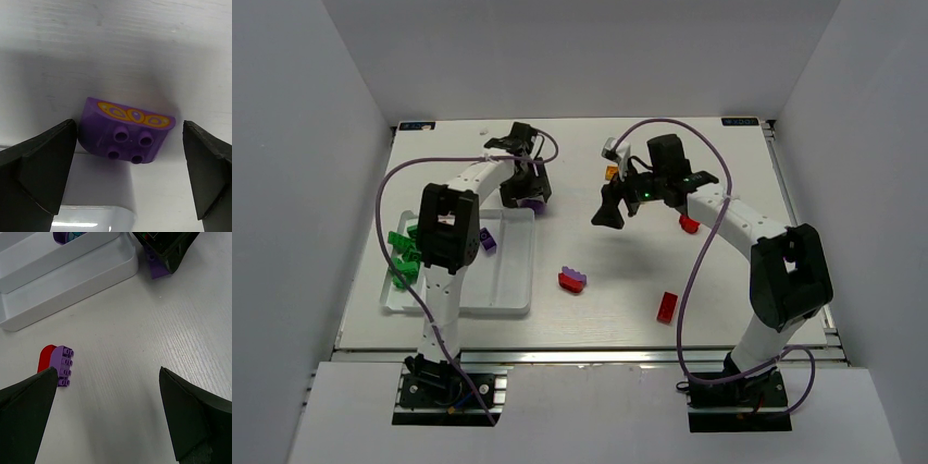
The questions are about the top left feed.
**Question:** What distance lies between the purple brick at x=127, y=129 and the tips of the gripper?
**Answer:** 0.8 inches.

